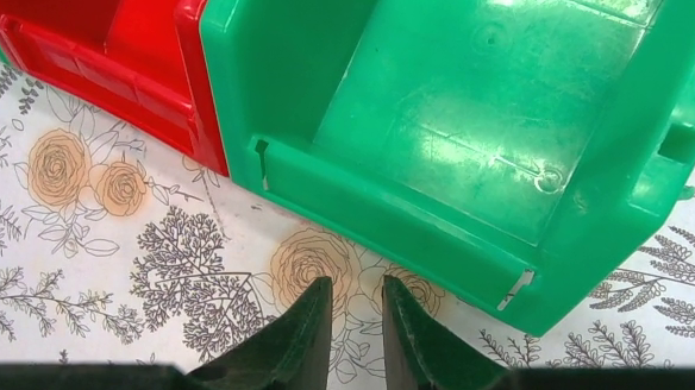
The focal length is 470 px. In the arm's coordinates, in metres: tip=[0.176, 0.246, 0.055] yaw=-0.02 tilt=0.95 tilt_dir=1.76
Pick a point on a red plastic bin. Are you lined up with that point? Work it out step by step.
Red plastic bin: at (96, 16)
Where the gripper would land if lowered straight down: (386, 281)
Error right in the picture ≈ -0.131 m
Error up in the picture ≈ 0.118 m
Picture right, in the arm's axes = (cos(yaw), sin(yaw)) = (cos(-0.02), sin(-0.02)) = (1.000, -0.020)
Picture up, in the arm's axes = (-sin(yaw), cos(yaw)) = (0.020, 1.000)
Move = error right × picture right + error up × picture up = -0.131 × (1.000, -0.020) + 0.118 × (0.020, 1.000) = (-0.129, 0.121) m
Goal = tip + move = (0.176, 0.246) + (-0.129, 0.121) = (0.047, 0.367) m
Length of the move = √((-0.129)² + 0.121²) = 0.177 m
Lined up (within 0.02 m)? 0.177 ≥ 0.02, so no
